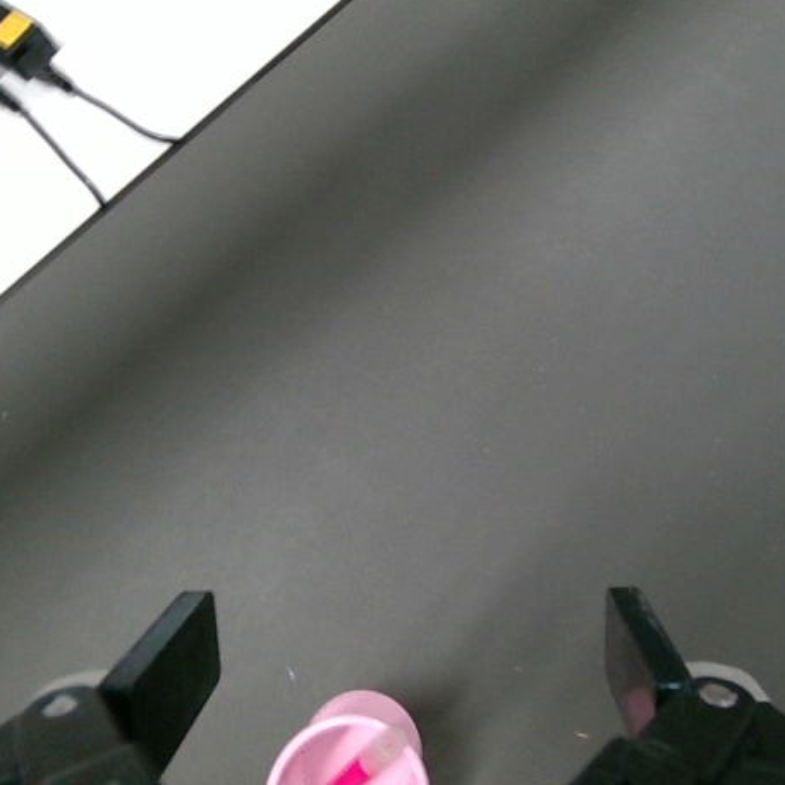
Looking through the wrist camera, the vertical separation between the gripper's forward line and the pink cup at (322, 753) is 18 centimetres down.
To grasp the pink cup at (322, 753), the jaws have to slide left.
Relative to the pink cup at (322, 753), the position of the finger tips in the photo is higher.
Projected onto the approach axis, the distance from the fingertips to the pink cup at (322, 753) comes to 22 centimetres.
